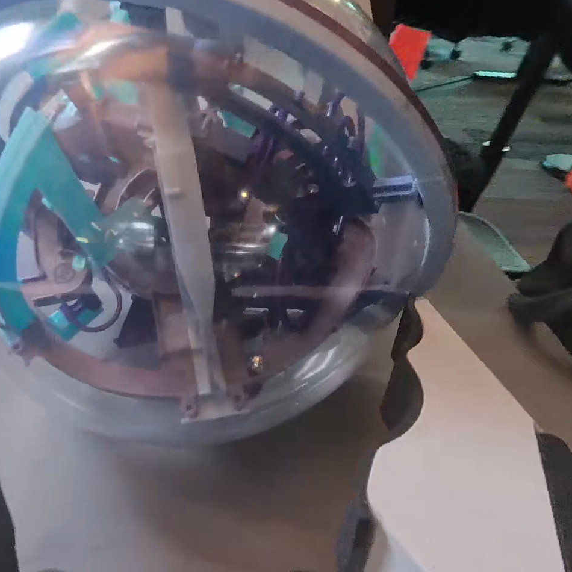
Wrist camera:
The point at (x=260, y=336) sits 12.3 cm from the camera.
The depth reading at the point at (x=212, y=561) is 15.7 cm.
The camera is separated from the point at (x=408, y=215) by 12.3 cm.
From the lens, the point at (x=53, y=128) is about 10.0 cm away.
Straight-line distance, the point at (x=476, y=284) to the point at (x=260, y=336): 22.6 cm.
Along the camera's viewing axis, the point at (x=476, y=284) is 31.8 cm out.
